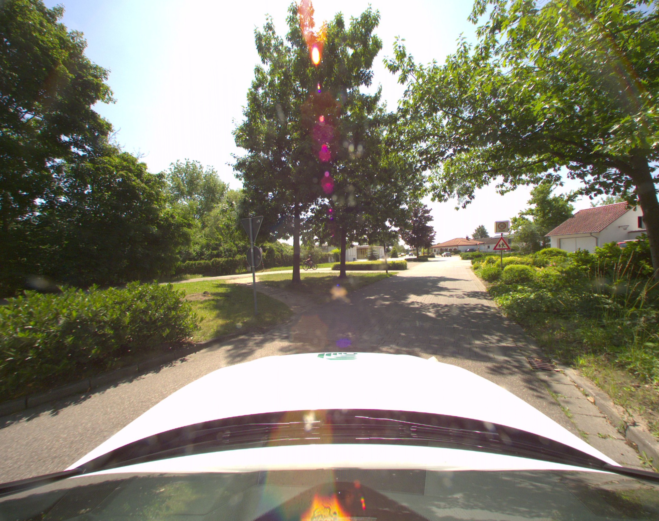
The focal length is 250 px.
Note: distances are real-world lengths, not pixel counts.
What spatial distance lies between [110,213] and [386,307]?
15612mm

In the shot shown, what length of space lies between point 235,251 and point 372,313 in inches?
911

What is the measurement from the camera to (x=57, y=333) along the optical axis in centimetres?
307

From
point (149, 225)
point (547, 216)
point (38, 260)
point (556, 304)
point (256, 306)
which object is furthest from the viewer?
point (547, 216)

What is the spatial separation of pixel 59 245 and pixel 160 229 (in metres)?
5.15

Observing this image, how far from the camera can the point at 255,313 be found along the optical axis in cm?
702

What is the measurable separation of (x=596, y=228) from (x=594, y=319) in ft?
83.5

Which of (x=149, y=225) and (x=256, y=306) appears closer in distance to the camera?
(x=256, y=306)

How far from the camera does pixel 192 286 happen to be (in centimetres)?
1318

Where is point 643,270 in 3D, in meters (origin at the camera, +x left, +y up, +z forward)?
(-8.27, -0.29, 6.58)

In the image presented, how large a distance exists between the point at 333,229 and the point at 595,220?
82.6 feet

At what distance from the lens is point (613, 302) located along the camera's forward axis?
4.21 m

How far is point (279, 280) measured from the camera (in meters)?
15.8

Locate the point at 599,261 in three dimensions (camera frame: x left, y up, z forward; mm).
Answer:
(-9494, -95, 8826)

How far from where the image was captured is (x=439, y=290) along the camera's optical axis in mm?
10117

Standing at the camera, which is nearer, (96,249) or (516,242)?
(96,249)

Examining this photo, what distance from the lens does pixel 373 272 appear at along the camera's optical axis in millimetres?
20195

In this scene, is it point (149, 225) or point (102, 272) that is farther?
point (149, 225)

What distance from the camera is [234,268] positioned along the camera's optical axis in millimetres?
25633

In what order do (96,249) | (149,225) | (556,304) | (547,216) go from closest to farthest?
1. (556,304)
2. (96,249)
3. (149,225)
4. (547,216)

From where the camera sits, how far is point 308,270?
79.4 ft

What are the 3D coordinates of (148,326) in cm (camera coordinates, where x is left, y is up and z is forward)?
(294, -105, 390)

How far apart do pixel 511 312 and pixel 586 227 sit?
25.5 meters
